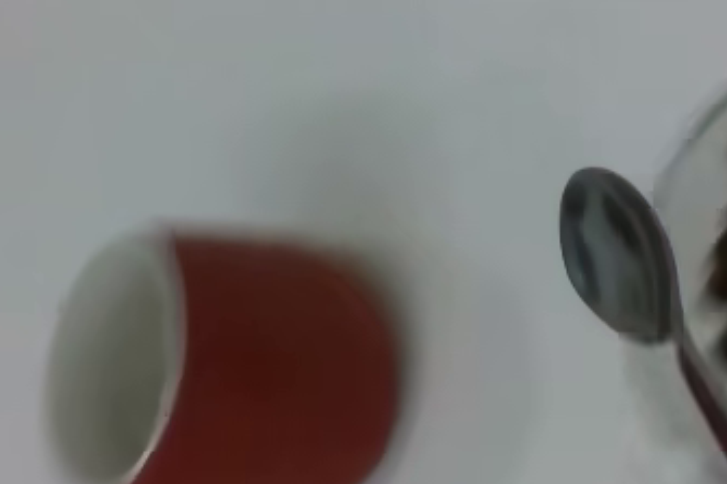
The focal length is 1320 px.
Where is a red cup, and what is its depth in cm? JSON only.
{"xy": [222, 376], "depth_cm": 37.8}
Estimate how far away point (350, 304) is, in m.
0.429
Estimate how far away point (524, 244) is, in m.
0.397
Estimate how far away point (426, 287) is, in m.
0.427
